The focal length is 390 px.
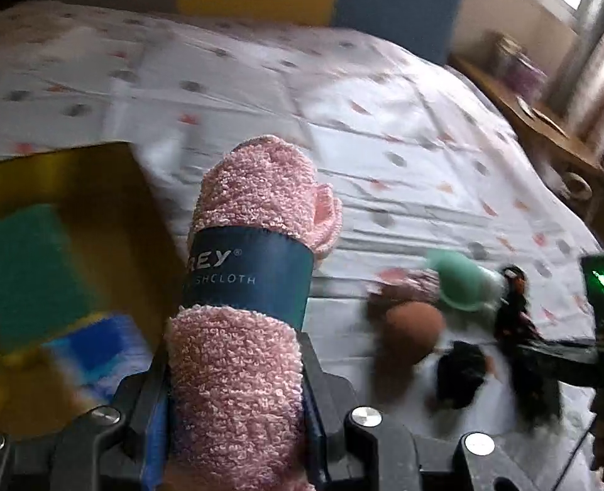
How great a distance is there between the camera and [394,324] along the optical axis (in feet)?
0.90

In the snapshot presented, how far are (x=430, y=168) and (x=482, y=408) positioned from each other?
1.144 ft

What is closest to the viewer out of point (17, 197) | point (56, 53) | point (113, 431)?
point (113, 431)

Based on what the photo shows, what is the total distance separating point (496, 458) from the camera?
0.07 metres

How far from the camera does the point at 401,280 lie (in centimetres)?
34.4

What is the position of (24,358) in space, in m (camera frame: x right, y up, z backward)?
(-0.160, -0.069, -0.178)

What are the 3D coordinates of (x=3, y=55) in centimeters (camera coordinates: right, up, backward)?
(-44.1, 29.8, -40.6)

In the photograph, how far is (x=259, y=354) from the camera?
0.09 meters

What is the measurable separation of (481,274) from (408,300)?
110 millimetres

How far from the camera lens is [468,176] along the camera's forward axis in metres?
0.56

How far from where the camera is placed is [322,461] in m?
0.07

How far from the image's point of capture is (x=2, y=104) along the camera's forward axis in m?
0.34

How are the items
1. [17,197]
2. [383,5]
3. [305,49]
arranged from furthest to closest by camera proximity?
[383,5]
[305,49]
[17,197]

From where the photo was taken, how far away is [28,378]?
0.19 metres

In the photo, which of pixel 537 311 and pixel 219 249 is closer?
pixel 219 249

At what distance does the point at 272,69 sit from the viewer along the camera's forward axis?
614mm

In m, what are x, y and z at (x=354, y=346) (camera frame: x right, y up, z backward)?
(0.042, -0.077, -0.290)

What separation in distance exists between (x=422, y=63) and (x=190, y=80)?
0.52m

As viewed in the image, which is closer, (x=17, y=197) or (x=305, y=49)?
(x=17, y=197)

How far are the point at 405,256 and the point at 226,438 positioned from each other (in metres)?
0.33

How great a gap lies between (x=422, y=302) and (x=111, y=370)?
22.9 centimetres

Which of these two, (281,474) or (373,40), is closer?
(281,474)

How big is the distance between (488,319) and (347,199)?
0.20m
